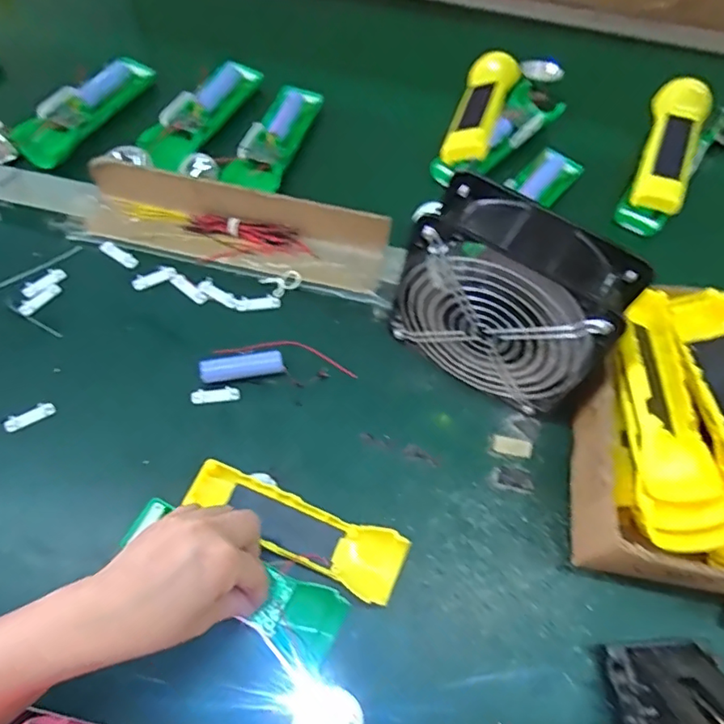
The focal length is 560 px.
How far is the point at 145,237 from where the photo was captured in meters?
0.531

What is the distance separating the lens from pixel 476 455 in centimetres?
45.6

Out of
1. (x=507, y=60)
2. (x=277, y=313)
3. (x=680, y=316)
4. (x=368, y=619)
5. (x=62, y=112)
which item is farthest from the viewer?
(x=507, y=60)

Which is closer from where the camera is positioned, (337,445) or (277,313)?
(337,445)

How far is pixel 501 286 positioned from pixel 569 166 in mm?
287

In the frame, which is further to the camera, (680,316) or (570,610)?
(680,316)

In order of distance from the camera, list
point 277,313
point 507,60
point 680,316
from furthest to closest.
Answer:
point 507,60 → point 277,313 → point 680,316

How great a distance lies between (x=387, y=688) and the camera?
0.366 metres

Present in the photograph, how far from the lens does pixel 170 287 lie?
0.511 m

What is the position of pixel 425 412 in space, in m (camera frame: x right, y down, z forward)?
(0.052, 0.044, 0.472)

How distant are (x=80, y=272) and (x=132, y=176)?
0.328 feet

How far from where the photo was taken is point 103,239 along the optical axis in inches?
20.87

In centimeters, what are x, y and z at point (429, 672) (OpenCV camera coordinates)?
(4.8, 21.8, 37.4)

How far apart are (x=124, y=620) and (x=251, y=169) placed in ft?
1.428

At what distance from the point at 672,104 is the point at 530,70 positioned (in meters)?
0.155

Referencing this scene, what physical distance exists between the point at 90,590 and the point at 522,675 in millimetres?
294

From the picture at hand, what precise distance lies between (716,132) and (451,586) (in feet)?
1.935

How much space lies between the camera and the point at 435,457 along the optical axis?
45.2 cm

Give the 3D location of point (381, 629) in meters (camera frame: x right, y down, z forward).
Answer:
(0.014, 0.192, 0.384)

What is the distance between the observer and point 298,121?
622mm

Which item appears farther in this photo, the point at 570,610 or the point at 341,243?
the point at 341,243

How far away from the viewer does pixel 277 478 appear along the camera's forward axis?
435 millimetres

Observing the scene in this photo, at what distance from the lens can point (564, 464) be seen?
1.519 ft
